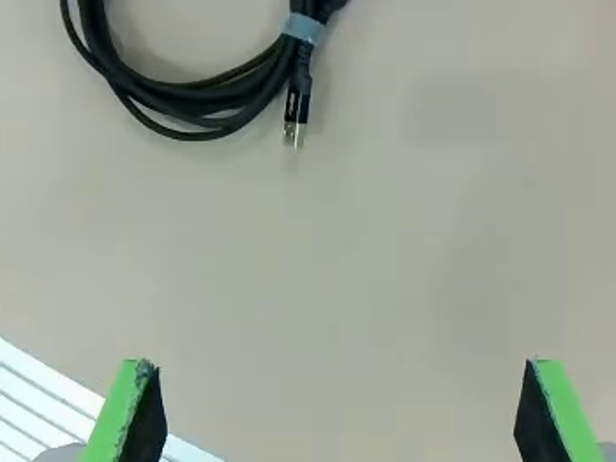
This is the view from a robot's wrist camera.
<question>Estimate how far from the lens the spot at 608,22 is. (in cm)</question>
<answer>27.9cm.</answer>
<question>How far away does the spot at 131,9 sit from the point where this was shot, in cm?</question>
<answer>30.5cm.</answer>
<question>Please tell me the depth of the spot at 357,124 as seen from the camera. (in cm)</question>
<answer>30.6cm.</answer>
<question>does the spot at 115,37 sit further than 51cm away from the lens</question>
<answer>No.</answer>
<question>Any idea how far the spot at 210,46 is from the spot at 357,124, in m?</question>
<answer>0.082m.</answer>
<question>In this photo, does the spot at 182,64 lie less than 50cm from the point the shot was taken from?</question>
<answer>Yes.</answer>
